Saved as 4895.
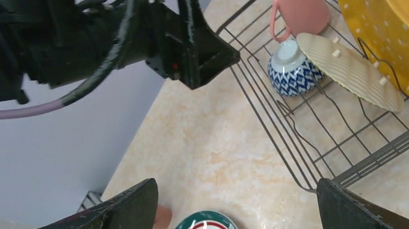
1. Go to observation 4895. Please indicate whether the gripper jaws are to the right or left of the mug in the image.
left
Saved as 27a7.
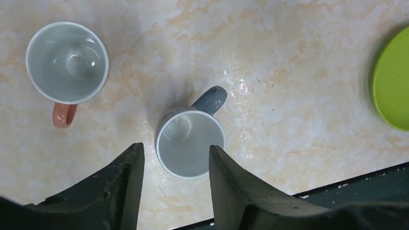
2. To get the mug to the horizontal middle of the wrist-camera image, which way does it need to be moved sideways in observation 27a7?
right
